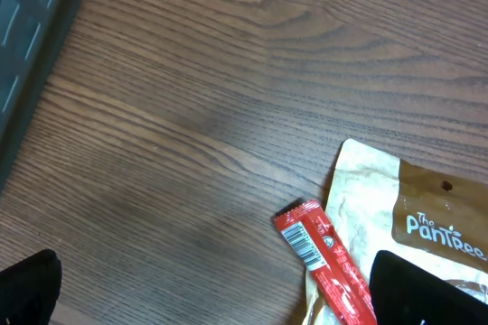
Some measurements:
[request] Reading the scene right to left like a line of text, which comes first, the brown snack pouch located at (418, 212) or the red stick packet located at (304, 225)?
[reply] the brown snack pouch
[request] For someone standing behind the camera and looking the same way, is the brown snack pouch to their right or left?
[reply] right
